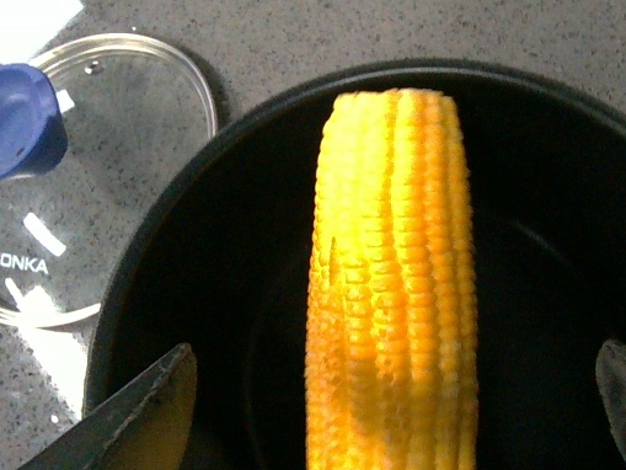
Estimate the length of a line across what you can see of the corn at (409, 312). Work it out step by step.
Actual span: about 4.7 cm
Opposite edges: (308, 312), (475, 312)
Apparent span = 475 - 308 = 167 px
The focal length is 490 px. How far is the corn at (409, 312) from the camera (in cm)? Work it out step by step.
Depth = focal length * actual span / apparent span = 490 * 4.7 / 167 = 13.8 cm
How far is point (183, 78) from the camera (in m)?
0.265
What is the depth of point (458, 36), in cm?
24.2
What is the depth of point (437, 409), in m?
0.126
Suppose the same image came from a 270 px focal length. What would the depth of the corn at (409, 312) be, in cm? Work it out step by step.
Depth = focal length * actual span / apparent span = 270 * 4.7 / 167 = 7.6 cm
